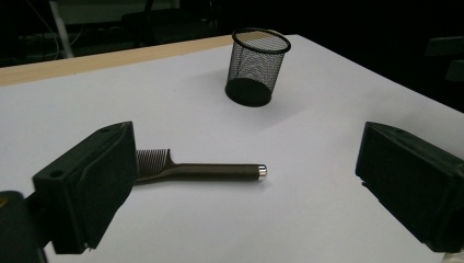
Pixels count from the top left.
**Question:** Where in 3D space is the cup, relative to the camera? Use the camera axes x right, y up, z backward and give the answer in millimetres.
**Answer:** (45, 100, -342)

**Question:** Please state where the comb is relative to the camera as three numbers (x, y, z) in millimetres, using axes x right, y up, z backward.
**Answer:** (-81, -43, -264)

